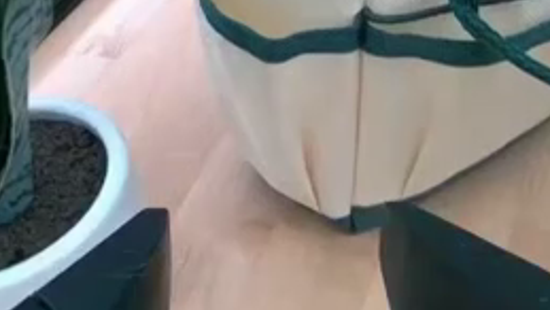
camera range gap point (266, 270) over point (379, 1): 8.2 centimeters
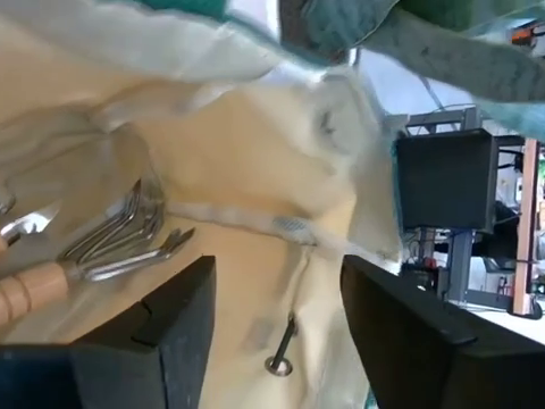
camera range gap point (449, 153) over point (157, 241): 176.3 centimeters
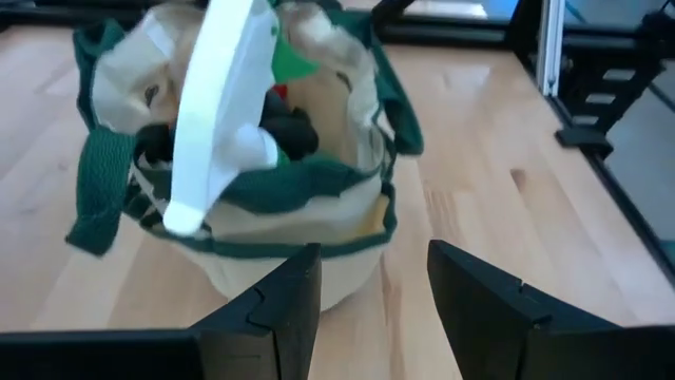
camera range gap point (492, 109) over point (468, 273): 33.2 centimeters
